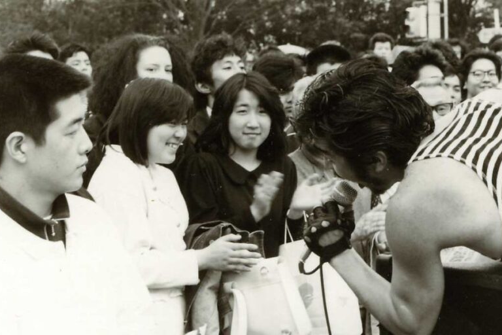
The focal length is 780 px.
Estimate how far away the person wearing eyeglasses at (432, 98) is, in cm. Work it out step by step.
Opposite edges: (418, 80), (444, 115)
Actual size ≈ 28.6 cm
Size in pixels = sqrt((444 - 418)^2 + (115 - 80)^2) = 44 px
Depth = focal length * actual size / size in pixels = 780 * 28.6 / 44 = 507.0 cm
